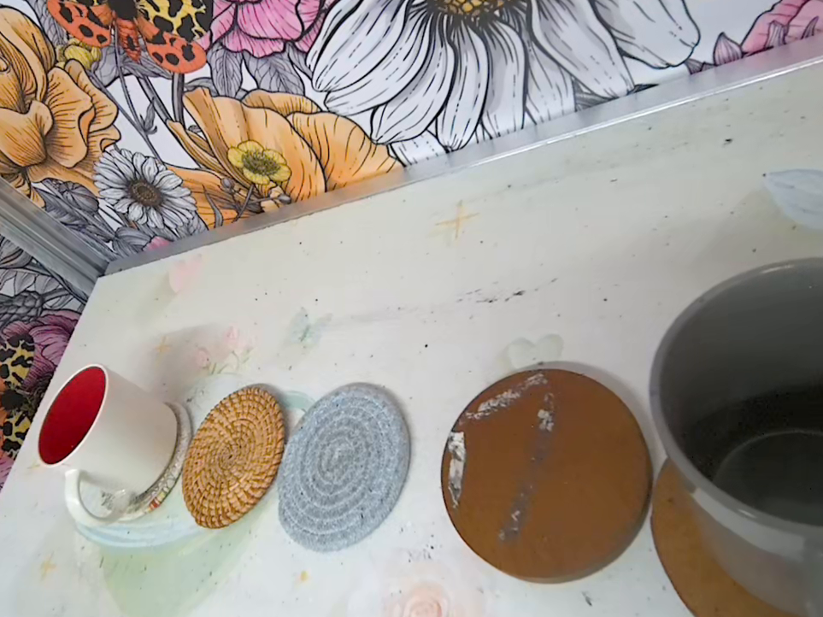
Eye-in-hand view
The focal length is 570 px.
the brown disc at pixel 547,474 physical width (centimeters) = 10.7
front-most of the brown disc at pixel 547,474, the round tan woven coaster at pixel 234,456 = brown disc
